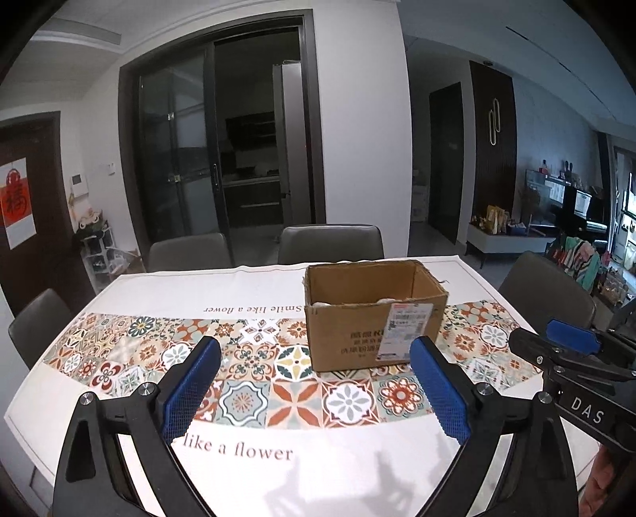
Depth to the spot at pixel (x=309, y=102), please. Use inches. Return JSON.
Answer:
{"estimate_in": 49}
I want the one farther from the camera, the spot at pixel (x=229, y=443) or the spot at pixel (x=207, y=129). Return JSON.
Answer:
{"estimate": "spot at pixel (x=207, y=129)"}
How far is the spot at pixel (x=399, y=310) from me, looking through this camera? Use inches. Return JSON.
Answer:
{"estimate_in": 14}
How far away from the viewer does the spot at pixel (x=313, y=344) sit? Use inches. Return JSON.
Answer:
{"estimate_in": 15}
The spot at pixel (x=158, y=100) closer than the spot at pixel (x=262, y=418)? Return JSON.
Answer:
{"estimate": false}
From the spot at pixel (x=207, y=129), how far is the spot at pixel (x=313, y=344)? Use inches. Return JSON.
Answer:
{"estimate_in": 65}
How far is the spot at pixel (x=229, y=443) from the spot at pixel (x=399, y=310)? Use inches. Return JSON.
Answer:
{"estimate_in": 13}
